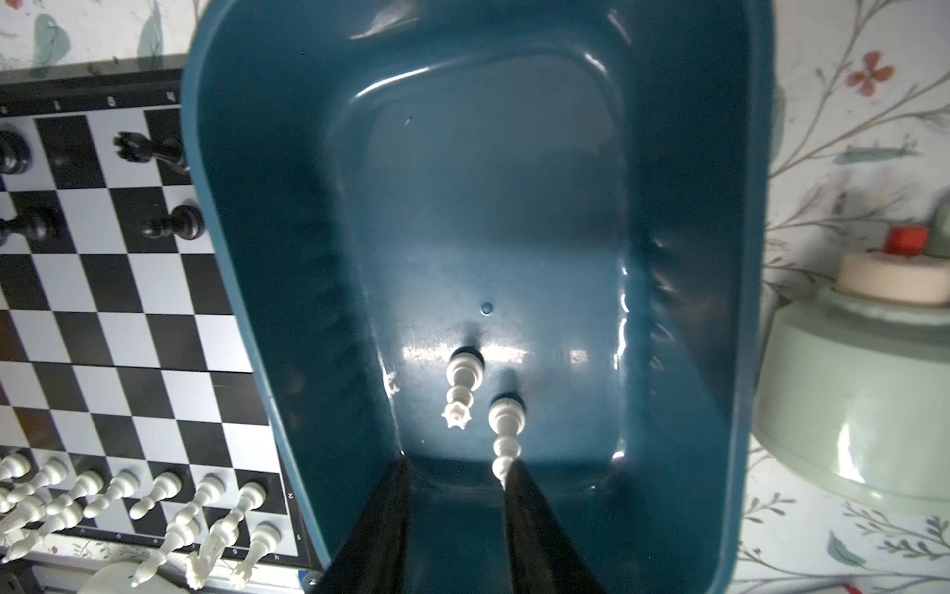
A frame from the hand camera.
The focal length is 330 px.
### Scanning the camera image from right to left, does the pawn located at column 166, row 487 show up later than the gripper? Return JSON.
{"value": "yes"}

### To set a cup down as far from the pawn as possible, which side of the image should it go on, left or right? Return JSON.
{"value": "right"}

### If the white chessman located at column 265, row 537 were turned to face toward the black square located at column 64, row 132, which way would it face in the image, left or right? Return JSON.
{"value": "left"}

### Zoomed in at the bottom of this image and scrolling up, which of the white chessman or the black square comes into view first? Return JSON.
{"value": "the white chessman"}

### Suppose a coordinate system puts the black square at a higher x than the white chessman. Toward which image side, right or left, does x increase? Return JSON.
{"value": "left"}

